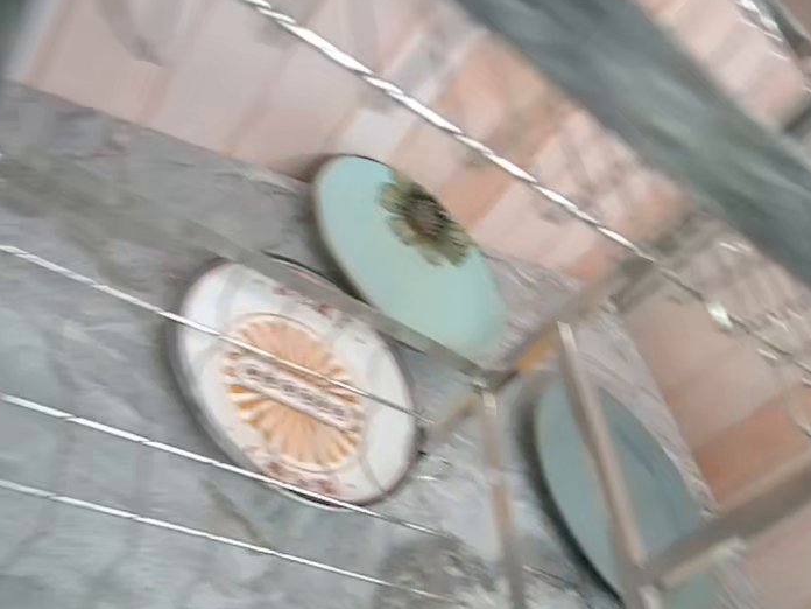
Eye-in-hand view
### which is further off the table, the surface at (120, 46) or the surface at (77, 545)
surface at (120, 46)

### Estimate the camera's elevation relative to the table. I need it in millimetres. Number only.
338

